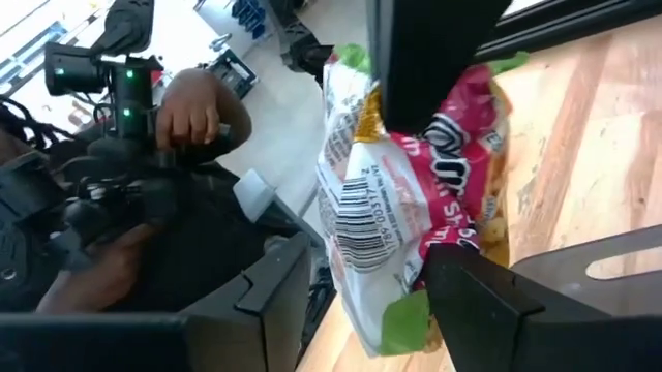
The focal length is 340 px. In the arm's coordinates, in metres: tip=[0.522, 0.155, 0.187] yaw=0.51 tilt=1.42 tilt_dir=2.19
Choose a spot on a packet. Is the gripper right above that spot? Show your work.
Packet: at (384, 207)
Where the gripper would land: (364, 244)
Offset right in the picture ≈ 0.015 m
Offset up in the picture ≈ -0.008 m (measured parallel to the ground, though from here the point appears above the landing spot)
Picture right, in the arm's axes = (cos(yaw), sin(yaw)) = (cos(0.51), sin(0.51)) = (0.873, 0.488)
Picture up, in the arm's axes = (-sin(yaw), cos(yaw)) = (-0.488, 0.873)
Move = offset right × picture right + offset up × picture up = 0.015 × (0.873, 0.488) + (-0.008) × (-0.488, 0.873) = (0.017, 0.000) m
Goal = tip + move = (0.522, 0.155) + (0.017, 0.000) = (0.539, 0.155) m
Length of the move = √(0.017² + 0.000²) = 0.017 m
Lined up (within 0.02 m)? 0.017 < 0.02, so yes
